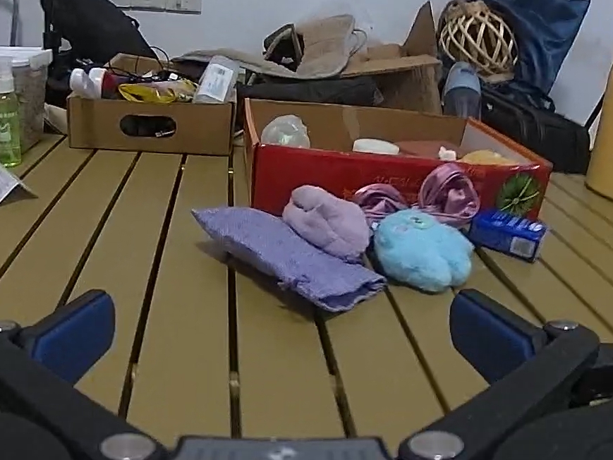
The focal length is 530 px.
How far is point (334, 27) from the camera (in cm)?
97.2
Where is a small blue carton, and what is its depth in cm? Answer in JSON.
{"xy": [509, 233], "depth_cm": 45.9}
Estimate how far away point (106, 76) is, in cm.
67.0
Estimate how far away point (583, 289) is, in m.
0.41
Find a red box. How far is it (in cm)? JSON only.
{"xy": [393, 174], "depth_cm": 49.4}
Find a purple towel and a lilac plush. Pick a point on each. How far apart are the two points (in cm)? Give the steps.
Purple towel: at (286, 258), depth ≈ 35.9 cm
Lilac plush: at (331, 220), depth ≈ 39.0 cm
Difference across the image ≈ 4.1 cm
Depth difference = 39.0 - 35.9 = 3.1 cm
Straight-line distance = sqrt(difference across the image^2 + depth difference^2) = sqrt(4.1^2 + 3.1^2) = 5.1 cm
